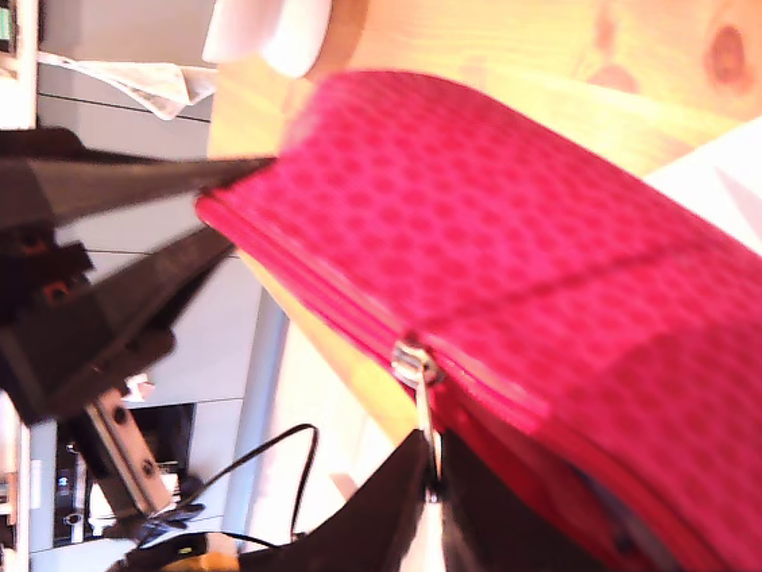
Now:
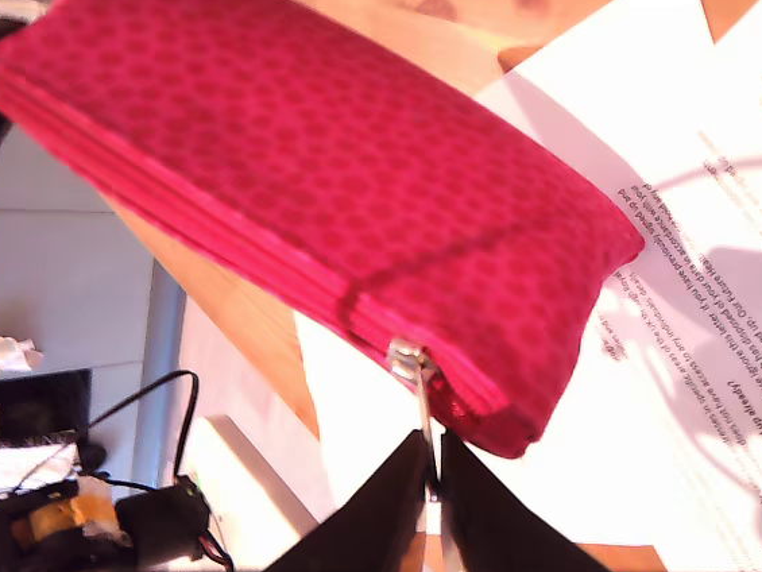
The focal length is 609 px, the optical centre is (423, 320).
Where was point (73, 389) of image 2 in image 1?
[176, 421]
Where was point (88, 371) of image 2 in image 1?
[192, 405]
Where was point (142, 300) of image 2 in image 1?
[246, 339]
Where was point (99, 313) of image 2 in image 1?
[207, 351]
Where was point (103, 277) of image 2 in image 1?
[213, 317]
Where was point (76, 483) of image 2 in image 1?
[204, 539]
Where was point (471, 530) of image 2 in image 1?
on the gripper
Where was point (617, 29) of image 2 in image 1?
out of view
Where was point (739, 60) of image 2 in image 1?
out of view
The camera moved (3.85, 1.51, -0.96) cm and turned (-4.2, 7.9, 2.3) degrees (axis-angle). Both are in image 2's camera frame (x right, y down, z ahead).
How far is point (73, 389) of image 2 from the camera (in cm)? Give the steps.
Match in image 1: (176, 421)
Lens distortion: small
Without the rotation = (176, 421) rotated by (4.2, -7.9, -2.3) degrees = (79, 393)
Disparity in x = 79 - 73 = 6 px, too small to triangulate
Estimated depth ≈ 281.4 cm
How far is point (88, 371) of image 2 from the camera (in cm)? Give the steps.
Match in image 1: (192, 405)
Lens distortion: small
Without the rotation = (192, 405) rotated by (4.2, -7.9, -2.3) degrees = (95, 375)
Disparity in x = 95 - 88 = 7 px, too small to triangulate
Estimated depth ≈ 281.0 cm
